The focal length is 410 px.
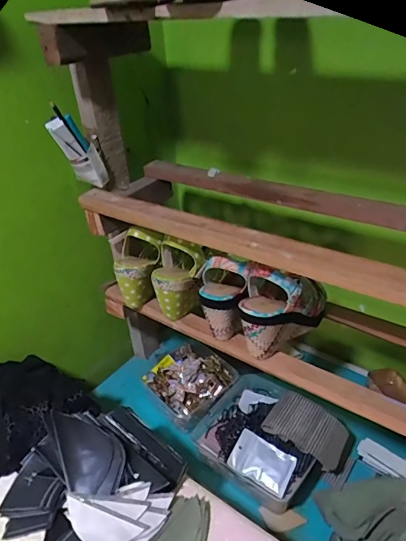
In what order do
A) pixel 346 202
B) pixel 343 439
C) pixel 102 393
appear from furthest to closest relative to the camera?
pixel 102 393 > pixel 343 439 > pixel 346 202

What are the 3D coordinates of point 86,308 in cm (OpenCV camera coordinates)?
(-25.0, 8.2, 88.3)

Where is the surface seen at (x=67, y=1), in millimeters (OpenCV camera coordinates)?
(-189, -375, 576)

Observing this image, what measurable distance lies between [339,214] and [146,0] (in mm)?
374

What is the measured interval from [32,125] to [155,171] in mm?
236

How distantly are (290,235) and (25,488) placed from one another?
0.676 meters

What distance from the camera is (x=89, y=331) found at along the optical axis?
35.86 inches

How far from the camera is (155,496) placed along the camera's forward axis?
1.757ft

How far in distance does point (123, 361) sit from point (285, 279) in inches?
22.24

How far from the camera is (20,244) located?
736 millimetres

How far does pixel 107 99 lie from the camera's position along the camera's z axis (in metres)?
0.708

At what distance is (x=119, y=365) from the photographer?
0.991 metres

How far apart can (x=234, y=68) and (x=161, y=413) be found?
72.3 cm

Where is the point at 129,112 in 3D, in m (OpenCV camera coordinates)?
(-0.158, -0.342, 0.892)

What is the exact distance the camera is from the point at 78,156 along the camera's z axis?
68.9 cm

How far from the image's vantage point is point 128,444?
0.599m

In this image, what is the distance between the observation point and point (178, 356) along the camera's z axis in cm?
90.5

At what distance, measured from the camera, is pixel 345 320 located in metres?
0.697

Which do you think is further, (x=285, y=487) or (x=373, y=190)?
(x=373, y=190)

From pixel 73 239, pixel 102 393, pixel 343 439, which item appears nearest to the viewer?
pixel 343 439

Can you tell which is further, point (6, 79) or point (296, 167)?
point (296, 167)

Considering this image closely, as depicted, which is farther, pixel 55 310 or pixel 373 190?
pixel 55 310
